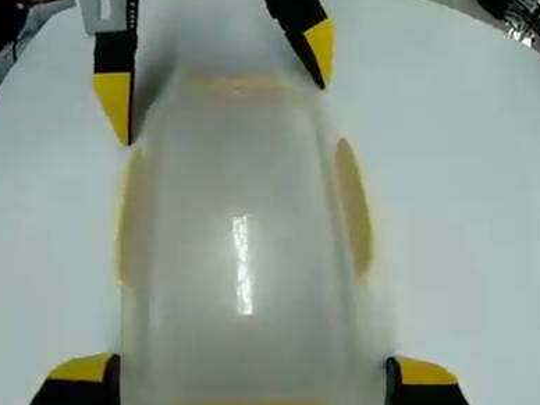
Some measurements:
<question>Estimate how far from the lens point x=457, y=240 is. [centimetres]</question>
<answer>I'd estimate 14.9 centimetres.</answer>
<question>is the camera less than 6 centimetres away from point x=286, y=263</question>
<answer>no</answer>
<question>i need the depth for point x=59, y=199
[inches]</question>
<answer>Its depth is about 5.6 inches.</answer>
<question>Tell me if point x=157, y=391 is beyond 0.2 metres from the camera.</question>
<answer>no</answer>
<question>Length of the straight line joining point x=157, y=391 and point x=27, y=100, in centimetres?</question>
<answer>Approximately 25.5 centimetres.</answer>
